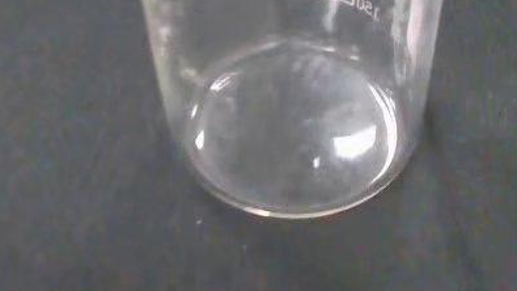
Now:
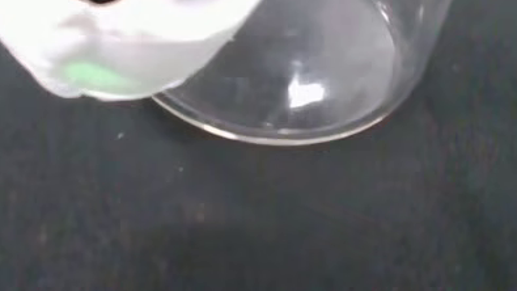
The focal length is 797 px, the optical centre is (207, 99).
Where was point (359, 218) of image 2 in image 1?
[383, 278]
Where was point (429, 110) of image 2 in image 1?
[441, 181]
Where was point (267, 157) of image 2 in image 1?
[311, 232]
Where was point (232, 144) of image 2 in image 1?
[284, 224]
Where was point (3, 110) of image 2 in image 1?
[112, 210]
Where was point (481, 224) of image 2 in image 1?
[480, 276]
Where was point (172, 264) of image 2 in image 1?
out of view
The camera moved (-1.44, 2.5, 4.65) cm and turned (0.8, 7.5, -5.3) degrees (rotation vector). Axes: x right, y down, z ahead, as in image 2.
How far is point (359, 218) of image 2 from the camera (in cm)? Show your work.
In image 1: (383, 278)
Lens distortion: small
Corrected for the turn = (383, 278) rotated by (-0.8, -7.5, 5.3) degrees = (259, 297)
Shift in x = 259 - 359 = -100 px
Pixels from centre = 259 - 207 = 52 px
Depth = (focal length * move right - pixels from centre * move ahead) / shift = (797 * (-1.44) - 52 * 4.65) / (-100) = (-1147.68 - 241.8) / (-100) = -1389.48 / (-100) = 13.9 cm
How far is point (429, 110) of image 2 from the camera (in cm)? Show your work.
In image 1: (441, 181)
Lens distortion: small
Corrected for the turn = (441, 181) rotated by (-0.8, -7.5, 5.3) degrees = (323, 206)
Shift in x = 323 - 429 = -106 px
Pixels from centre = 323 - 207 = 116 px
Depth = (focal length * move right - pixels from centre * move ahead) / shift = (797 * (-1.44) - 116 * 4.65) / (-106) = (-1147.68 - 539.4) / (-106) = -1687.08 / (-106) = 15.9 cm
